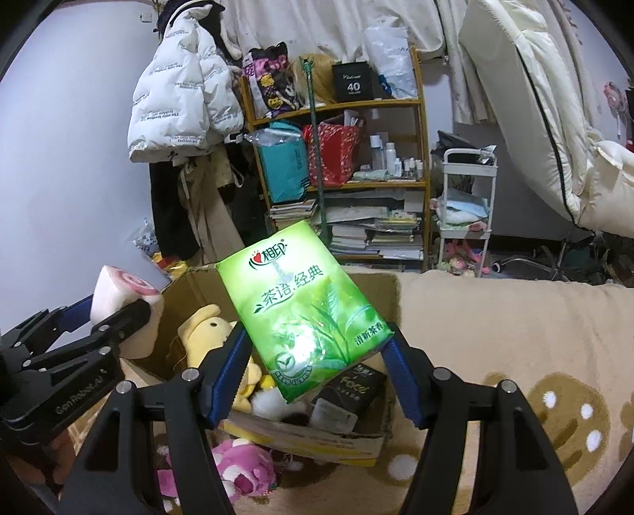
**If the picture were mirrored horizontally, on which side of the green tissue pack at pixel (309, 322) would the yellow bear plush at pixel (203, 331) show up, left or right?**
Right.

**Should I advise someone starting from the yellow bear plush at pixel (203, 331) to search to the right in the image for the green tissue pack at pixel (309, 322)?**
Yes.

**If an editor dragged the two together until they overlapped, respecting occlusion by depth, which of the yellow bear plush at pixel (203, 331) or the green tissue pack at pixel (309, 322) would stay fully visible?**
The green tissue pack.

